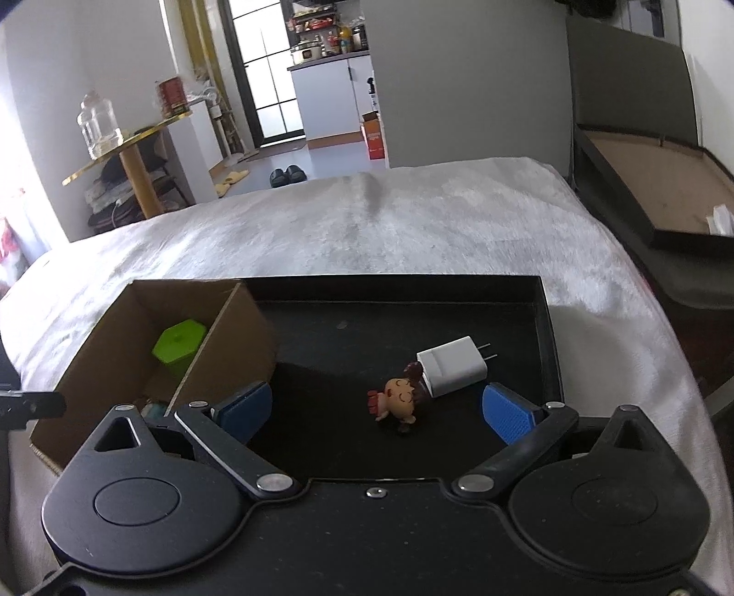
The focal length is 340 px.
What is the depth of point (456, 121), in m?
1.23
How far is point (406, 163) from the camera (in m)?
1.38
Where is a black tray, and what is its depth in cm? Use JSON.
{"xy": [549, 330], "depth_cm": 22.3}
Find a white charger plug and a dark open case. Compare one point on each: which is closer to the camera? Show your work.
White charger plug: pixel (451, 367), depth ≈ 22.9 cm
Dark open case: pixel (651, 201), depth ≈ 35.7 cm
Depths: 22.9 < 35.7
Closer: white charger plug
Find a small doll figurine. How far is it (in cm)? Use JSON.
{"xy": [399, 401], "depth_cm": 20.9}
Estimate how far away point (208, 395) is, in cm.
18.1
